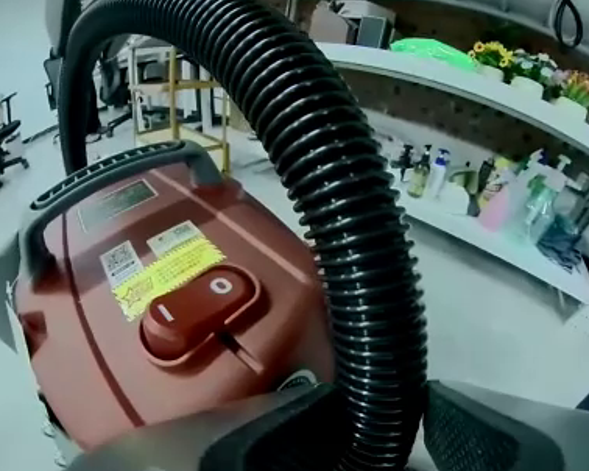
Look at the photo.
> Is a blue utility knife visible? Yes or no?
No.
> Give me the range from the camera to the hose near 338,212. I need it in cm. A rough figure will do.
7 centimetres.
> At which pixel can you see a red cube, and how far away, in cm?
I don't see the red cube anywhere in the frame.
